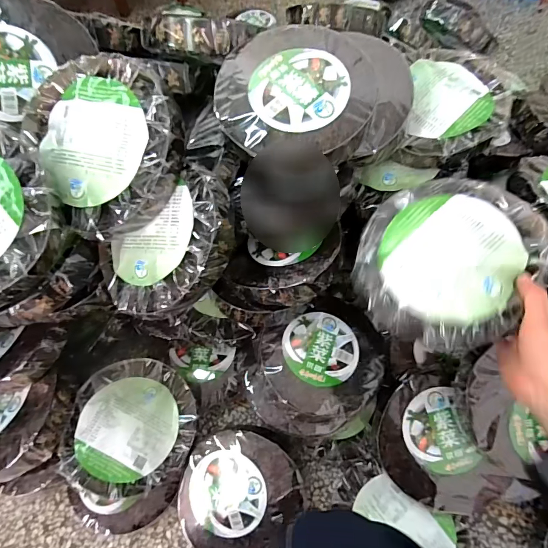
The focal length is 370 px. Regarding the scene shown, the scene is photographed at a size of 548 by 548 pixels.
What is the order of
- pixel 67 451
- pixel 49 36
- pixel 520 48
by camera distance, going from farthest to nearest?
pixel 520 48 → pixel 67 451 → pixel 49 36

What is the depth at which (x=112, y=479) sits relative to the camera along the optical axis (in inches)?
21.61

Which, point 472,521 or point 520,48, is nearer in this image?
point 472,521

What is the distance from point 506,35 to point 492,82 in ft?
2.533

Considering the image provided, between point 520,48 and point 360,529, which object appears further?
point 520,48

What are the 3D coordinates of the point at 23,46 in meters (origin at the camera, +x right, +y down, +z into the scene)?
(-0.333, -0.303, 0.495)

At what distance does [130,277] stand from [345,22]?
607 millimetres

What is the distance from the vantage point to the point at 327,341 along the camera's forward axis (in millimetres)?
597

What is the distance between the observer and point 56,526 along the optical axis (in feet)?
2.028

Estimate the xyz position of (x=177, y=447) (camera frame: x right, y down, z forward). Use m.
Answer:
(-0.153, 0.273, 0.587)

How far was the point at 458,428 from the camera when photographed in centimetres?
55.3

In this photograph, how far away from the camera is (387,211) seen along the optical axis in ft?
1.474

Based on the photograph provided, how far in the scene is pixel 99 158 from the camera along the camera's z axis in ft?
1.410

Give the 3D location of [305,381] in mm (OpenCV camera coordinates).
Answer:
(48, 162, 561)

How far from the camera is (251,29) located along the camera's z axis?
1.684 ft

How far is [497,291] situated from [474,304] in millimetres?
28

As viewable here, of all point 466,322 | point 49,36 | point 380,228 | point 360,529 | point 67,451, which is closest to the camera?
point 360,529

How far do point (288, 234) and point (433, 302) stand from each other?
222mm

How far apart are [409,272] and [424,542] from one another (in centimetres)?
42.1

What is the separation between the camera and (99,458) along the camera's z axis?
1.831ft

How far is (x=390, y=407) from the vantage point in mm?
574

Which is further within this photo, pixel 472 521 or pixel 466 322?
pixel 472 521

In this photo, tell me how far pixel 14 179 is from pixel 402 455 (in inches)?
24.55
